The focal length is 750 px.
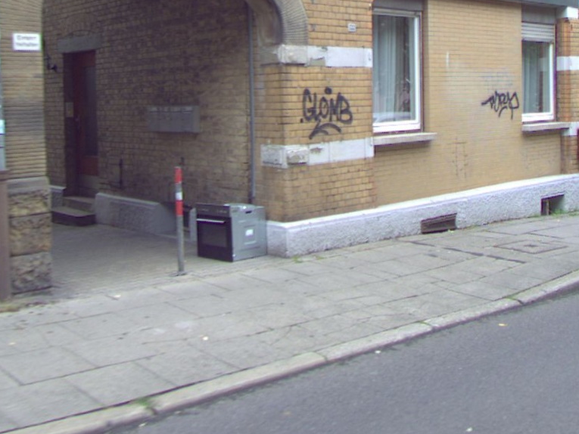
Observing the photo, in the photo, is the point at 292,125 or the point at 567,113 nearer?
the point at 292,125

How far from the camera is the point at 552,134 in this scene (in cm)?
1268

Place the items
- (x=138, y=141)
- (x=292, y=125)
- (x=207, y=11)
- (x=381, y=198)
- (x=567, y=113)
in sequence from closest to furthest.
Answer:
(x=292, y=125) < (x=207, y=11) < (x=381, y=198) < (x=138, y=141) < (x=567, y=113)

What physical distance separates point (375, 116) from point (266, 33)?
242 cm

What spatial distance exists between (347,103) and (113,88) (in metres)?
3.80

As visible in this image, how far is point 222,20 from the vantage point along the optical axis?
8.84 m

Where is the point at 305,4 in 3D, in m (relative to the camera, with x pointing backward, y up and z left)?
(-8.32, 2.30, -0.18)

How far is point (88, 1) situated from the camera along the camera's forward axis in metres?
11.1

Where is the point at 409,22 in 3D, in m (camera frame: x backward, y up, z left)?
(-10.33, 2.59, -1.66)

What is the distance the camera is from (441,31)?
407 inches

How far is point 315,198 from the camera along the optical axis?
8.71 meters

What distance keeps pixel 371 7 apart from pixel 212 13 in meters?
1.98

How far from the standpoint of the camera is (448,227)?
35.2ft

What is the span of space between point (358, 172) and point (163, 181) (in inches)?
106

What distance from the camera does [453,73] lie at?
10630 millimetres

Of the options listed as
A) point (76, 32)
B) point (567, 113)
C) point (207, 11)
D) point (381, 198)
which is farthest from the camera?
point (567, 113)

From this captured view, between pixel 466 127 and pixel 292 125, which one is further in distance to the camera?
pixel 466 127

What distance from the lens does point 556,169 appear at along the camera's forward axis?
1284cm

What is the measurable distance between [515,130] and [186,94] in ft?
17.5

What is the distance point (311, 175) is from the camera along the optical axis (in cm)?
865

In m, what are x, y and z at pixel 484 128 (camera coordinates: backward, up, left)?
(-11.26, 1.27, -2.84)

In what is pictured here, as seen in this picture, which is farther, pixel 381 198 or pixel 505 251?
pixel 381 198

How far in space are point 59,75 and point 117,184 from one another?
2396 millimetres
